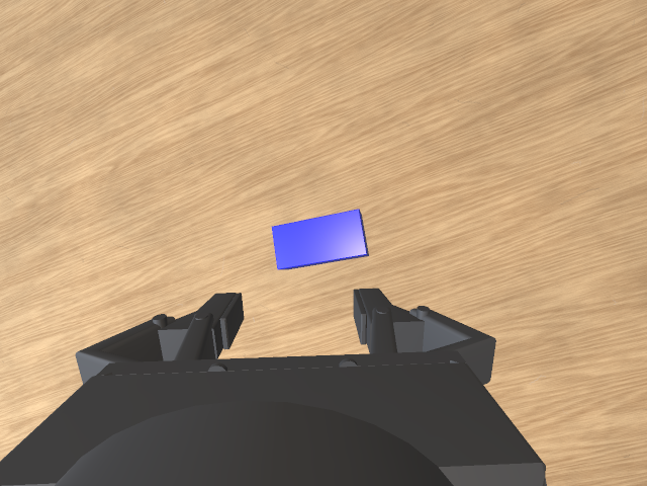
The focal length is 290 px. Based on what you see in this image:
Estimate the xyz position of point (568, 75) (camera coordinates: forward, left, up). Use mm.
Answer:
(197, -168, 115)

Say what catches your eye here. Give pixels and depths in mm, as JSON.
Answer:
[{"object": "block", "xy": [319, 240], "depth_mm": 200}]

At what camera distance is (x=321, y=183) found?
0.747 ft

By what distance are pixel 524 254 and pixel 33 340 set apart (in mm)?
428

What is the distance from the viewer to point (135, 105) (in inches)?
10.80

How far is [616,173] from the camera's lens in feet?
0.610

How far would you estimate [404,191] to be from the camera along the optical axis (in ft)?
0.700

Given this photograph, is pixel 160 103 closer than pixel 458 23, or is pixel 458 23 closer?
pixel 458 23

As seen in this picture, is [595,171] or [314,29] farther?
[314,29]

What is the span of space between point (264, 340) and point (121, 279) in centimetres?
14.6

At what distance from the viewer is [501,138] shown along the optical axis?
0.202 m

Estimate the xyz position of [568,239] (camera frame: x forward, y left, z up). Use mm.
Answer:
(188, -160, 2)

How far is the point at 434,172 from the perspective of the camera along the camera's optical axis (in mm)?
210

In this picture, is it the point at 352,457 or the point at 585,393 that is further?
the point at 585,393

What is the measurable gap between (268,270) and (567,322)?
20.8cm

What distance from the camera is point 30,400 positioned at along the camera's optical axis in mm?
269

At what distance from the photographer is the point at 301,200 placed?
0.230m

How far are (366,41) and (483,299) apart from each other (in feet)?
0.710
